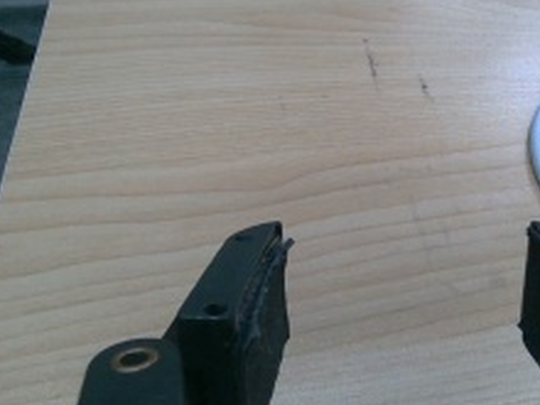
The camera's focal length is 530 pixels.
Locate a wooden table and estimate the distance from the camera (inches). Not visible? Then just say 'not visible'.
(236,96), 9.2 inches
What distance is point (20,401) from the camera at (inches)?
6.2 inches
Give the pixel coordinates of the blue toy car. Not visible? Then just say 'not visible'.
not visible
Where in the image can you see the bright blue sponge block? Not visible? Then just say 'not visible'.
not visible
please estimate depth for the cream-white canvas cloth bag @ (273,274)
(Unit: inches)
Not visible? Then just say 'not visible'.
not visible
